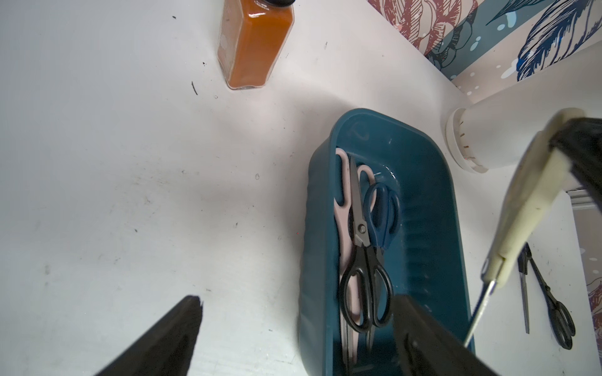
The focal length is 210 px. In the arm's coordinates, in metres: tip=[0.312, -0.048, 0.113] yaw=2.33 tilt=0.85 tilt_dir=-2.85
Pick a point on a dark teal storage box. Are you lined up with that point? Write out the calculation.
Dark teal storage box: at (423, 256)
Going straight down, the gripper lands at: (244, 276)
Error right in the picture ≈ 0.199 m
Error up in the picture ≈ 0.011 m
Picture right, in the arm's axes = (cos(yaw), sin(yaw)) = (cos(2.33), sin(2.33)) = (-0.688, 0.725)
Picture up, in the arm's axes = (-sin(yaw), cos(yaw)) = (-0.725, -0.688)
Move = error right · picture right + error up · picture up = 0.199 · (-0.688, 0.725) + 0.011 · (-0.725, -0.688) = (-0.145, 0.137) m
Target = tip + move = (0.312, -0.048) + (-0.145, 0.137) = (0.167, 0.089) m
Distance to move = √((-0.145)² + 0.137²) = 0.199 m
Lined up (within 0.02 m)? 0.199 ≥ 0.02, so no
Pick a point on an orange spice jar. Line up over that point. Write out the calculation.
Orange spice jar: at (256, 21)
Going straight down, the gripper lands at: (244, 276)
Error right in the picture ≈ -0.020 m, ignoring height (the point only appears right of the landing spot because of the viewpoint)
Error up in the picture ≈ 0.166 m
Picture right, in the arm's axes = (cos(yaw), sin(yaw)) = (cos(2.33), sin(2.33)) = (-0.688, 0.725)
Picture up, in the arm's axes = (-sin(yaw), cos(yaw)) = (-0.725, -0.688)
Move = error right · picture right + error up · picture up = -0.020 · (-0.688, 0.725) + 0.166 · (-0.725, -0.688) = (-0.107, -0.129) m
Target = tip + move = (0.312, -0.048) + (-0.107, -0.129) = (0.205, -0.177) m
Distance to move = √((-0.107)² + (-0.129)²) = 0.168 m
Lined up already (within 0.02 m)? 0.168 ≥ 0.02, so no
